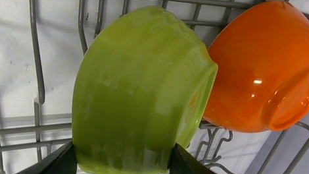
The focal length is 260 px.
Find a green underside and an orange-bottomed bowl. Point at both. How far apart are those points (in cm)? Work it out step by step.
Green underside: at (139, 92), depth ~ 11.8 cm
Orange-bottomed bowl: at (264, 71), depth ~ 17.8 cm
Gap in the image plane ~ 9.1 cm
Depth gap = 17.8 - 11.8 = 6.0 cm
Distance = sqrt(gap in the image plane**2 + depth gap**2) = sqrt(9.1**2 + 6.0**2) = 10.9 cm
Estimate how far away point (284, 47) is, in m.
0.177
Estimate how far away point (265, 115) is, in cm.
19.3
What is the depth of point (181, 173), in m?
0.108
